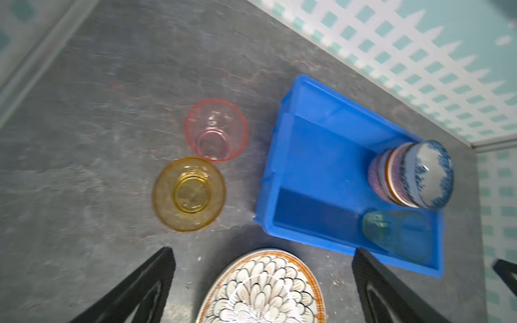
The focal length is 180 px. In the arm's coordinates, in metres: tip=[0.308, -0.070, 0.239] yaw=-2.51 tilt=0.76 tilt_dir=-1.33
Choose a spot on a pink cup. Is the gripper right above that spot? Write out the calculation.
Pink cup: pixel (216, 129)
Going straight down, the gripper lands at: (213, 219)
Error right in the picture ≈ -0.002 m
Error up in the picture ≈ 0.151 m
Picture right, in the arm's axes = (cos(yaw), sin(yaw)) = (cos(-2.51), sin(-2.51)) = (-0.807, -0.590)
Picture up, in the arm's axes = (-sin(yaw), cos(yaw)) = (0.590, -0.807)
Move = error right * picture right + error up * picture up = -0.002 * (-0.807, -0.590) + 0.151 * (0.590, -0.807) = (0.091, -0.121) m
New position = tip + move = (0.308, -0.070) + (0.091, -0.121) = (0.399, -0.191) m
Length of the move = sqrt(0.091^2 + (-0.121)^2) = 0.151 m
Lined up (within 0.02 m)? 0.151 >= 0.02, so no
